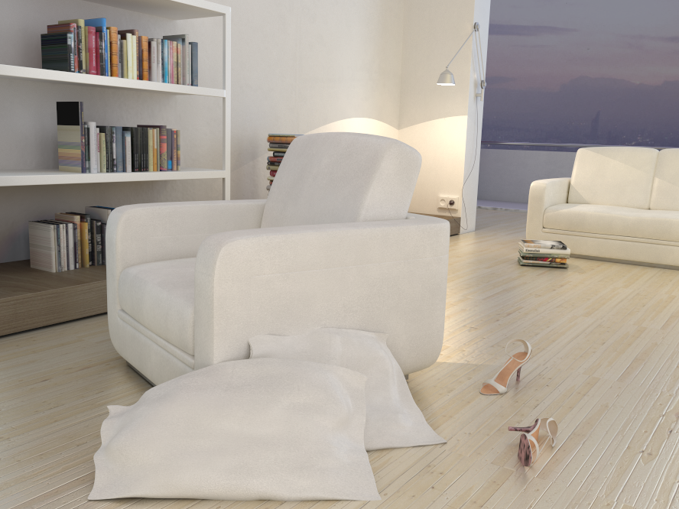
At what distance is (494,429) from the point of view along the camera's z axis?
78.9 inches

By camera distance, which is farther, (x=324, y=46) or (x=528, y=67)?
(x=528, y=67)

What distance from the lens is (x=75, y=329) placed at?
2.90 m

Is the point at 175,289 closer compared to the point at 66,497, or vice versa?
the point at 66,497

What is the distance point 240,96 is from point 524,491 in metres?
3.66

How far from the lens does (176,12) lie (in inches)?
153

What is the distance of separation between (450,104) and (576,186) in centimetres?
138

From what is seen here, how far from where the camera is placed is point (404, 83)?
21.2 ft

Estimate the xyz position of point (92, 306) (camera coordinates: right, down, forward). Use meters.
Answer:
(-1.11, 0.23, 3.07)

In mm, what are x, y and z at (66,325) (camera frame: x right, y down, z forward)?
(-1182, 307, 2950)

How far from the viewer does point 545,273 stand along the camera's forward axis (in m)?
4.50

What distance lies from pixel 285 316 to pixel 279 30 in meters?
3.56

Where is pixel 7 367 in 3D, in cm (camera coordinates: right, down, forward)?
(-117, 40, 241)

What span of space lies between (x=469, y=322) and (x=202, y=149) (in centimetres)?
222

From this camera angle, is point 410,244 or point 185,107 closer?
point 410,244

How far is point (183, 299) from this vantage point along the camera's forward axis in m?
1.96

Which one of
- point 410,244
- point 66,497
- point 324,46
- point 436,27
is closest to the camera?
point 66,497

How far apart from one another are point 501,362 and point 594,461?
0.82 m

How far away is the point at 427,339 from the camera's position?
2256 millimetres

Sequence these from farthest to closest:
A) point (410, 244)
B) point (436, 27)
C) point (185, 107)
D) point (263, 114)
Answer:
1. point (436, 27)
2. point (263, 114)
3. point (185, 107)
4. point (410, 244)

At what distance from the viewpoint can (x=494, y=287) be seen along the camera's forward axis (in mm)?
4009

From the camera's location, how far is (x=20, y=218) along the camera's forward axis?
3487 mm

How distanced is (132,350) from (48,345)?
565 mm
